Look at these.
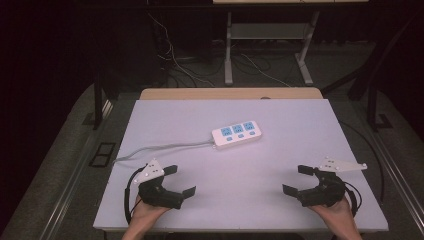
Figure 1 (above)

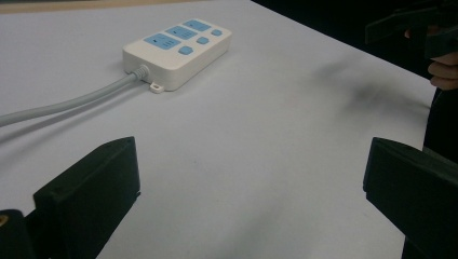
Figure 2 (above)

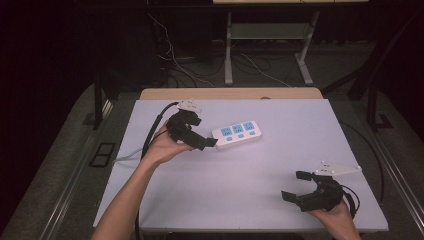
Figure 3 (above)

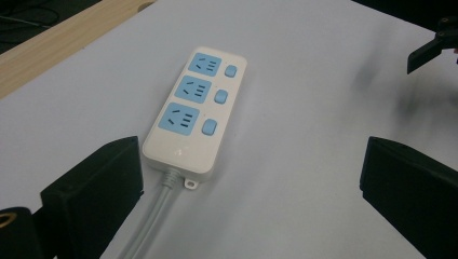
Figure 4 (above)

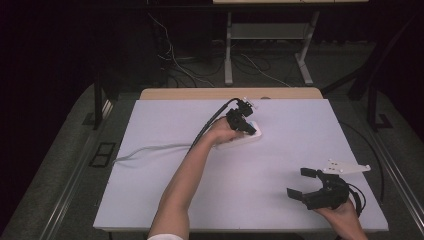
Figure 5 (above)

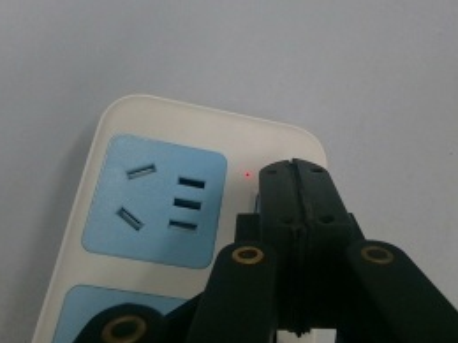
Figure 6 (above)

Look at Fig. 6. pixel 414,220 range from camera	15 cm.
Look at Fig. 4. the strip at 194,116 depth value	25 cm.
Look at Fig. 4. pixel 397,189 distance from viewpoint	7 cm.
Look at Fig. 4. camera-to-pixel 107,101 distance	28 cm.
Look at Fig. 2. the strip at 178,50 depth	28 cm.
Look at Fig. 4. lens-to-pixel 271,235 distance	22 cm.
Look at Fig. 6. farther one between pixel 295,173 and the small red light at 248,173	The small red light at 248,173.
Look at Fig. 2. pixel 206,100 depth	27 cm.
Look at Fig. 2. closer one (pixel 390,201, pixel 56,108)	Pixel 390,201.
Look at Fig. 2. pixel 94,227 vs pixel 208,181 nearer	Pixel 94,227.
